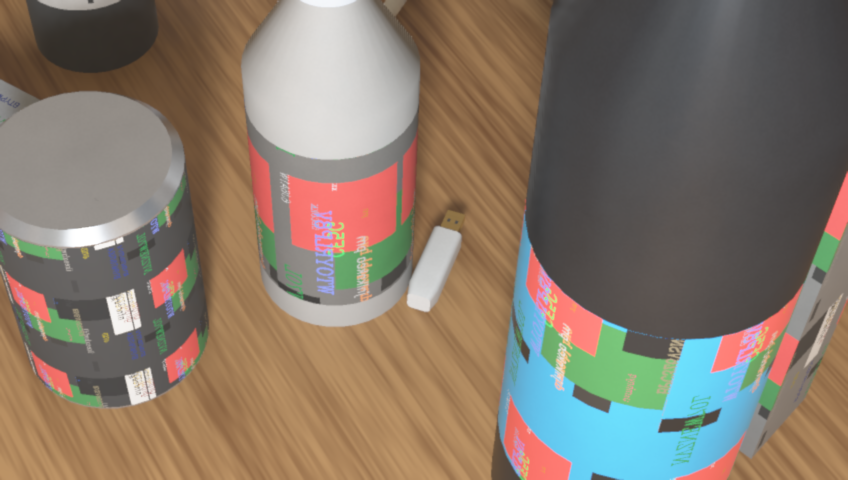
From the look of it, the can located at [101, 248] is 49.0 cm from the camera.
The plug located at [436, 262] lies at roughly 60.6 cm from the camera.
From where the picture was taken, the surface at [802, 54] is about 34.2 cm away.
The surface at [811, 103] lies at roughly 34.8 cm from the camera.
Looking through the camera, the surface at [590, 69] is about 35.9 cm away.
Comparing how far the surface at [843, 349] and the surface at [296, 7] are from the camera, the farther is the surface at [843, 349].
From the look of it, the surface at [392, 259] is 58.0 cm from the camera.
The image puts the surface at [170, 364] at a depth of 56.0 cm.
